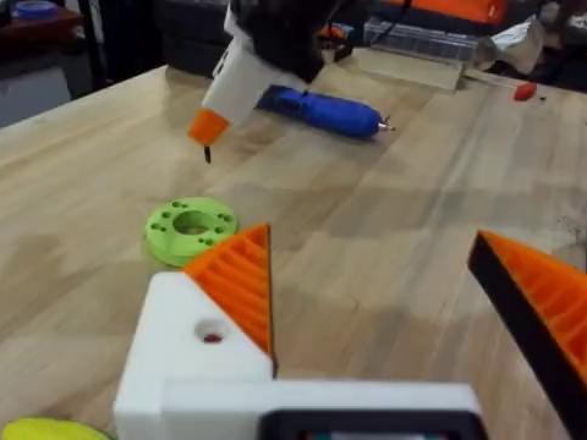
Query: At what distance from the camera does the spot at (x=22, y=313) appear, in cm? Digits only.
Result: 34.7
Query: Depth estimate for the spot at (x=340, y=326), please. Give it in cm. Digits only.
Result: 36.8
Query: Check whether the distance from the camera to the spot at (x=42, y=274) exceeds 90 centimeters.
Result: no
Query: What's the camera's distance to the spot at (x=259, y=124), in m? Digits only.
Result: 0.655
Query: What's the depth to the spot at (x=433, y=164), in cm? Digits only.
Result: 59.7
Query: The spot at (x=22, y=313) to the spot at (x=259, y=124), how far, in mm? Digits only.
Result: 412
